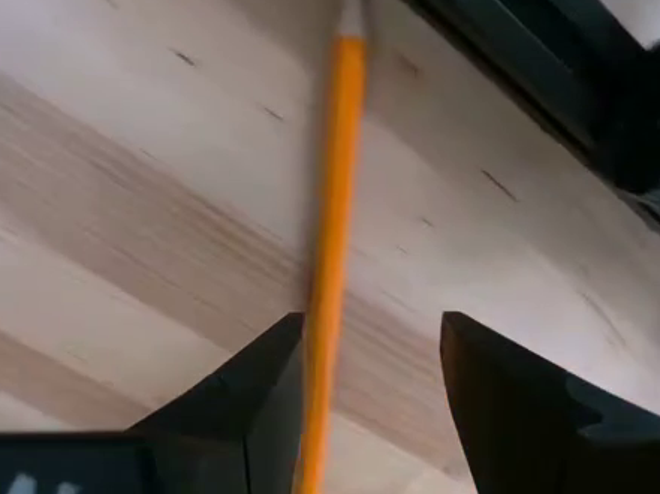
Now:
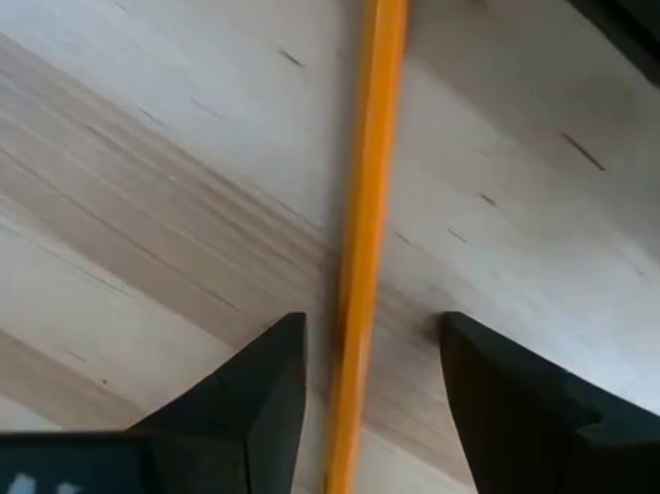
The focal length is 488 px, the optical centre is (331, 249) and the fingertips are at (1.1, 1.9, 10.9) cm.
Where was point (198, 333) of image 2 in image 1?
[189, 334]
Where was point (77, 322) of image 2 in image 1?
[78, 326]
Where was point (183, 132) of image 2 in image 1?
[176, 167]
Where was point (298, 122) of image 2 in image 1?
[274, 161]
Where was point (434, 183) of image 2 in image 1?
[385, 209]
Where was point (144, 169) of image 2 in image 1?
[140, 196]
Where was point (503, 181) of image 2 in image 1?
[439, 209]
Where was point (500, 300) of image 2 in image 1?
[439, 301]
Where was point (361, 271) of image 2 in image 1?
[330, 282]
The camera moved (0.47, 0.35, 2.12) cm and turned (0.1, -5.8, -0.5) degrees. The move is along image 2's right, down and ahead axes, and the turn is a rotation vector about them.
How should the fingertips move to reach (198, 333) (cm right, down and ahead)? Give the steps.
In image 1: (189, 334)
Lens distortion: small
Corrected for the turn = (189, 334) rotated by (-0.1, 5.8, 0.5) degrees = (240, 332)
Parallax in x = 240 - 198 = 42 px
Pixels from centre = 240 - 331 = -91 px
Depth = (focal length · move right - pixels from centre · move ahead) / parallax = (488 · 0.47 - (-91) · 2.12) / 42 = (229.36 - (-192.92)) / 42 = 422.28 / 42 = 10.1 cm
Right of the camera = (x - centre x) · depth / focal length = (198 - 331) · 10.1 / 488 = -2.8 cm
Down from the camera = (y - centre y) · depth / focal length = (333 - 249) · 10.1 / 488 = 1.7 cm
From the fingertips = (right, down, depth) - fingertips = (-2.8, 1.7, 10.1) - (1.1, 1.9, 10.9) = (-3.9, -0.2, -0.8) cm
Would closing now pinch that exact spot? maybe
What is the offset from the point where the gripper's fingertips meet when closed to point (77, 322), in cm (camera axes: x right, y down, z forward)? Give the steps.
In image 1: (78, 326)
Lens distortion: small
Corrected for the turn = (78, 326) rotated by (-0.1, 5.8, 0.5) degrees = (137, 321)
Parallax in x = 137 - 77 = 60 px
Pixels from centre = 137 - 331 = -194 px
Depth = (focal length · move right - pixels from centre · move ahead) / parallax = (488 · 0.47 - (-194) · 2.12) / 60 = (229.36 - (-411.28)) / 60 = 640.64 / 60 = 10.7 cm
Right of the camera = (x - centre x) · depth / focal length = (77 - 331) · 10.7 / 488 = -5.6 cm
Down from the camera = (y - centre y) · depth / focal length = (322 - 249) · 10.7 / 488 = 1.6 cm
From the fingertips = (right, down, depth) - fingertips = (-5.6, 1.6, 10.7) - (1.1, 1.9, 10.9) = (-6.7, -0.3, -0.2) cm
Would closing now pinch that exact spot? no
